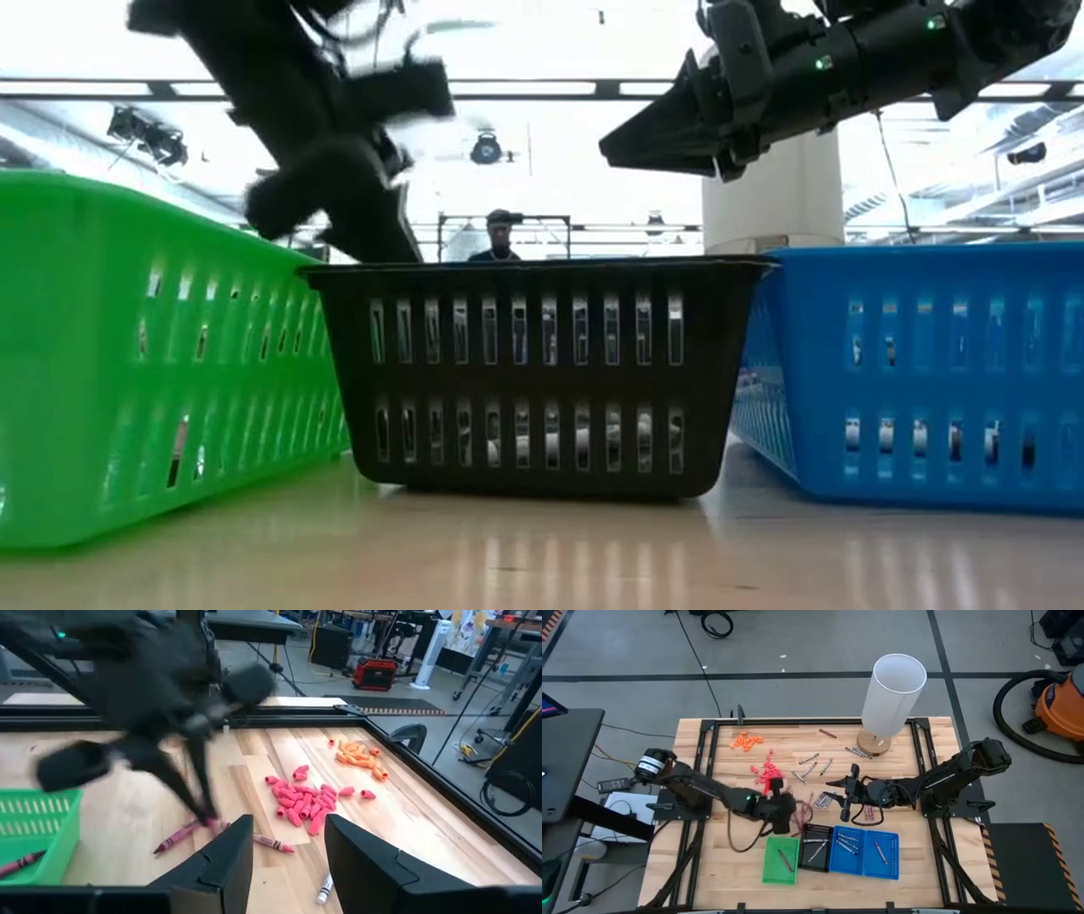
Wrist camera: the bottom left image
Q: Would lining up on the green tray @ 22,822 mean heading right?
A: no
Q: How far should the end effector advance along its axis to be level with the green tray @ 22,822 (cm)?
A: Estimated 16.1 cm.
